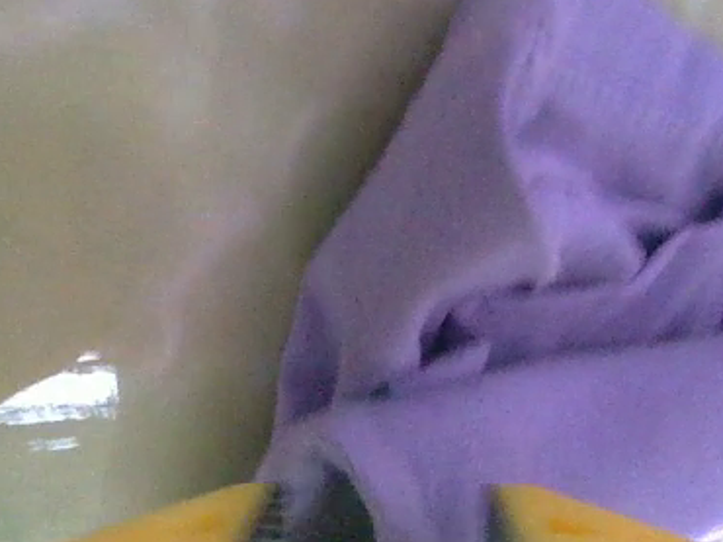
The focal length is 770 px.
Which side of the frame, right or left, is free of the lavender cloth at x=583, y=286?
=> left
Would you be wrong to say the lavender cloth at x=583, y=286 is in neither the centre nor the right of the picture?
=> yes
